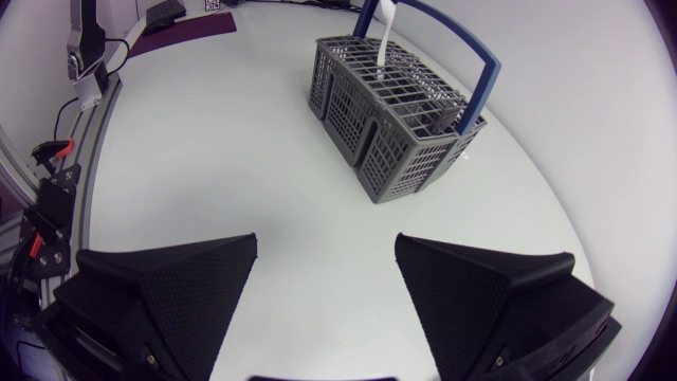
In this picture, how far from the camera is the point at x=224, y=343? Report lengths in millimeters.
Maybe 174 millimetres.
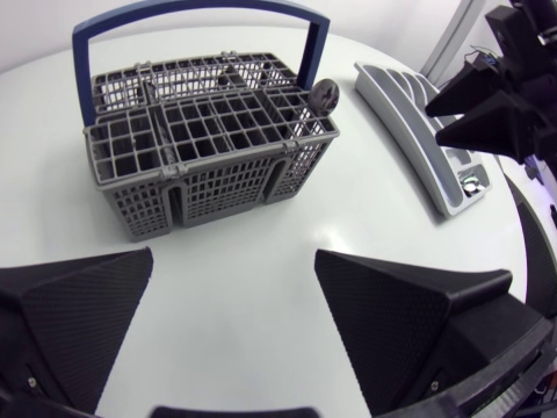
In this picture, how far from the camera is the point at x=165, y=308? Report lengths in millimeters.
Maybe 231 millimetres.
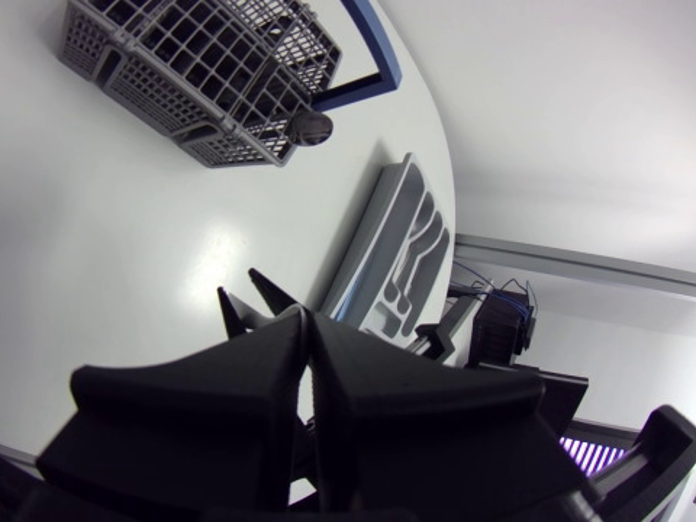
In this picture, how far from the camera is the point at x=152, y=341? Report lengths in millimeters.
Maybe 297 millimetres.
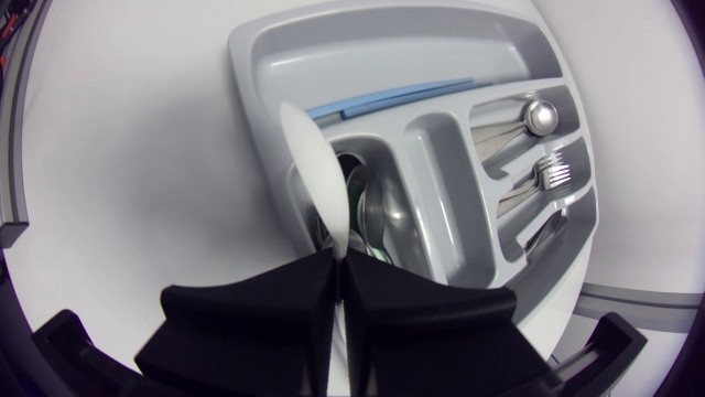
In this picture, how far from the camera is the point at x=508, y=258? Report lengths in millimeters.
Maybe 155 millimetres.
